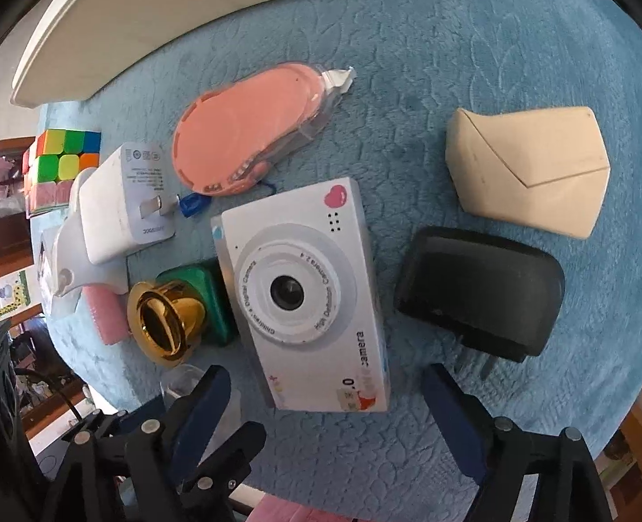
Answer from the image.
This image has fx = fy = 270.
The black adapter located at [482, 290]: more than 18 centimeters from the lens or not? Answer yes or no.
No.

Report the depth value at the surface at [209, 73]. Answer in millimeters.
It's roughly 112 millimeters from the lens.

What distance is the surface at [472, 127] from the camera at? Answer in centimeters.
Maybe 6.7 centimeters.

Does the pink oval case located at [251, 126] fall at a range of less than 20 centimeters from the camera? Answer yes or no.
Yes.

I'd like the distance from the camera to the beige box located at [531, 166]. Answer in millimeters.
Depth: 64 millimeters.

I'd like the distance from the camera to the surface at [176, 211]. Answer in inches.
Its depth is about 5.2 inches.

